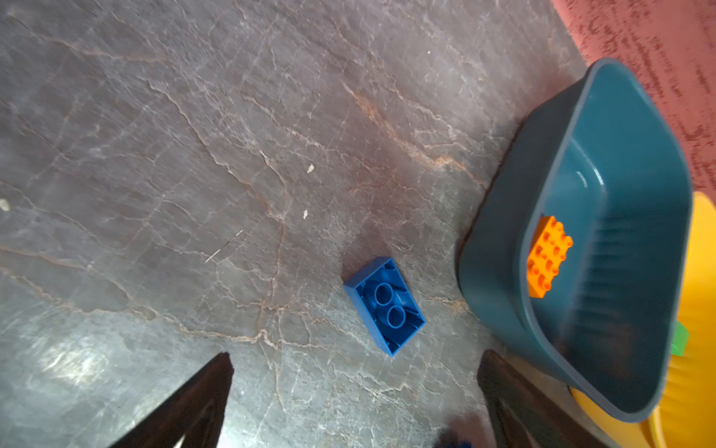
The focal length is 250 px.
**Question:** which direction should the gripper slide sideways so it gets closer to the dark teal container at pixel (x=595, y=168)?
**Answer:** Right

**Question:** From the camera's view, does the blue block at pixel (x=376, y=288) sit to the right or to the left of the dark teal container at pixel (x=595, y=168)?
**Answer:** Left

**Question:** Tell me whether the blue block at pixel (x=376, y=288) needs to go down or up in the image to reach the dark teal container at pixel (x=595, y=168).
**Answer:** Up

